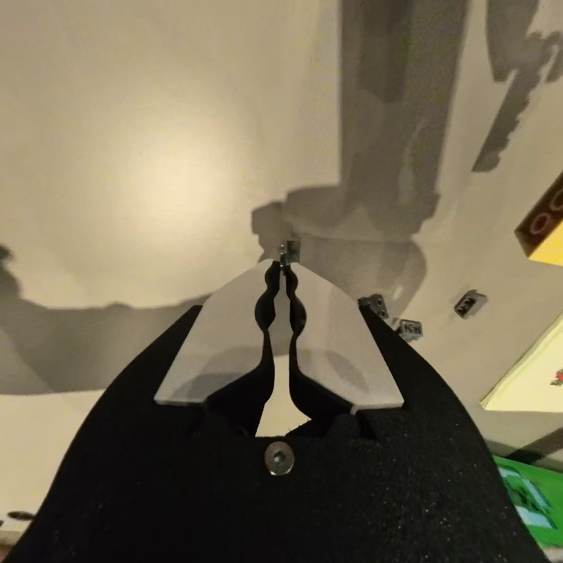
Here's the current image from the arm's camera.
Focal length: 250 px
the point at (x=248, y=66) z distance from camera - 11.2 cm
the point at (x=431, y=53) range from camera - 11.1 cm
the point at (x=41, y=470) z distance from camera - 29.0 cm
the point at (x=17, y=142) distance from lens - 12.4 cm
